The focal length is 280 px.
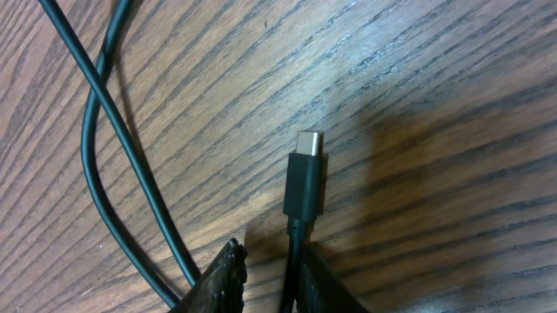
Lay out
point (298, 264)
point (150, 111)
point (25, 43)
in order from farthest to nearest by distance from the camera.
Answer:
point (25, 43)
point (150, 111)
point (298, 264)

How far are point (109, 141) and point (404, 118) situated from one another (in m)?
0.121

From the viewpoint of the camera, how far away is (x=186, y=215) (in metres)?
0.116

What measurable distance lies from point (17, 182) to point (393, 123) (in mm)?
192

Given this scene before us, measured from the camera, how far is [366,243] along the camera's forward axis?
0.092m

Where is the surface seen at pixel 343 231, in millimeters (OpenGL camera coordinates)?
(22, -26, -94)

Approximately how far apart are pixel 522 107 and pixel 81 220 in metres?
0.180

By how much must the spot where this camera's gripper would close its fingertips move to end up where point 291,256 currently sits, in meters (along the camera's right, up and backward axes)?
(0.005, 0.001, 0.000)

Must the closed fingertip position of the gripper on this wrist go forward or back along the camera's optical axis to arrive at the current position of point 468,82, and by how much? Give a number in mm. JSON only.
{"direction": "back", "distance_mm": 18}

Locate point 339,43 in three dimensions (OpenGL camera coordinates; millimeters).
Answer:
(20, 34, -87)

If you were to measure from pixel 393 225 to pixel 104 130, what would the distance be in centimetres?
12.5

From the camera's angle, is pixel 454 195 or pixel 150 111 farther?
pixel 150 111

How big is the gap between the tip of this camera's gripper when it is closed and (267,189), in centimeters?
2.4

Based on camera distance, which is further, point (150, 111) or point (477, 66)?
point (150, 111)

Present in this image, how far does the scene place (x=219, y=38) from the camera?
0.101 metres

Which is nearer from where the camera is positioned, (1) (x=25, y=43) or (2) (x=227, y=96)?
(2) (x=227, y=96)

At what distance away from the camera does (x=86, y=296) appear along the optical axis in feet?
0.478

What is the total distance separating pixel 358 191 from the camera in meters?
0.090

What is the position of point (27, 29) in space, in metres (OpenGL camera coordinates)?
(-0.120, 0.061, -0.136)

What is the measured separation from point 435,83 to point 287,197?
0.181 ft

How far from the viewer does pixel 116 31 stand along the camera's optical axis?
0.115 meters

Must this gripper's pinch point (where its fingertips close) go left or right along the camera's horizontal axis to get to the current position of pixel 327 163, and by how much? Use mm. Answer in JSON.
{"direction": "right", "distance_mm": 17}

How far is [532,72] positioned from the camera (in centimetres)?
7.2

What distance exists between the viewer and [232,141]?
104mm

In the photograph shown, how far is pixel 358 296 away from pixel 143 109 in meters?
0.109

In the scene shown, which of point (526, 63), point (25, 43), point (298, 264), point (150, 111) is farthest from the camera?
point (25, 43)

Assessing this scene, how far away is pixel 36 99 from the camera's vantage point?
0.459ft
